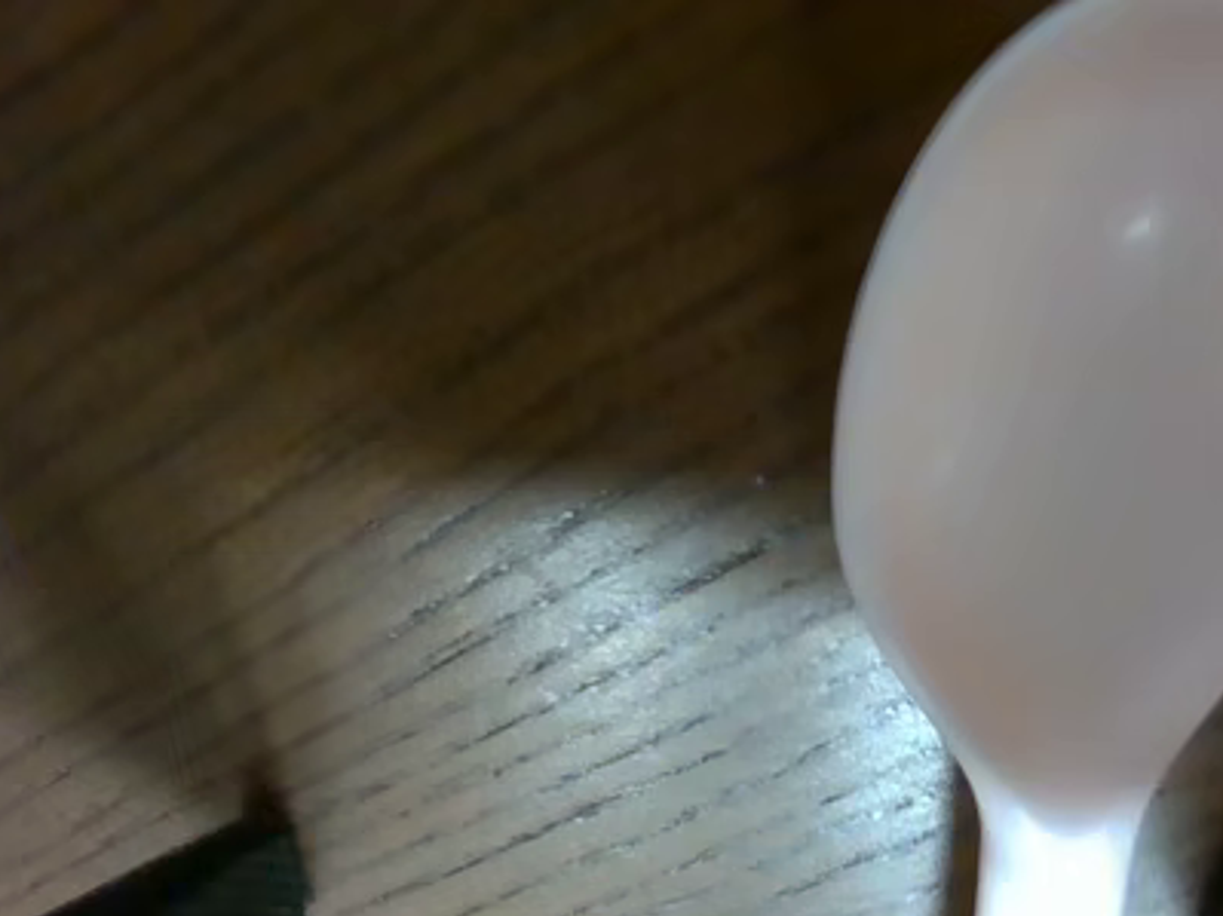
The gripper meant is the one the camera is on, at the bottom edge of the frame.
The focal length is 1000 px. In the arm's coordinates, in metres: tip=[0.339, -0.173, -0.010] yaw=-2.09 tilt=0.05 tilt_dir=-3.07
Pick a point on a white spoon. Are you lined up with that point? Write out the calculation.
White spoon: at (1095, 393)
Where the gripper would land: (745, 889)
Gap right in the image ≈ 0.024 m
Gap up in the image ≈ 0.052 m
Image right, in the arm's axes = (cos(yaw), sin(yaw)) = (cos(-2.09), sin(-2.09)) = (-0.496, -0.868)
Image up, in the arm's axes = (-sin(yaw), cos(yaw)) = (0.868, -0.496)
Move = gap right × image right + gap up × image up = 0.024 × (-0.496, -0.868) + 0.052 × (0.868, -0.496) = (0.033, -0.047) m
Target = tip + move = (0.339, -0.173) + (0.033, -0.047) = (0.372, -0.220) m
Distance to move = √(0.033² + (-0.047)²) = 0.057 m
Lined up (within 0.02 m)? 0.057 ≥ 0.02, so no
